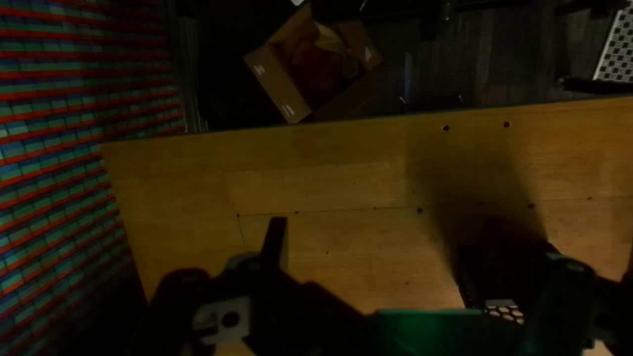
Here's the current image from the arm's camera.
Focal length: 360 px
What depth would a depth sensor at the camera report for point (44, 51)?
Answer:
83.6 centimeters
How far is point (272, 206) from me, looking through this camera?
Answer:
60.9 centimeters
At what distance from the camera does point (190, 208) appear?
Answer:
63.6 centimeters
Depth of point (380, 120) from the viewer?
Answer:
53.8 centimeters
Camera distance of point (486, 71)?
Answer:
133.2 centimeters
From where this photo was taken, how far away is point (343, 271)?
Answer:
62.6 centimeters
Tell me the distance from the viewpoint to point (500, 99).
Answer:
135.2 centimeters
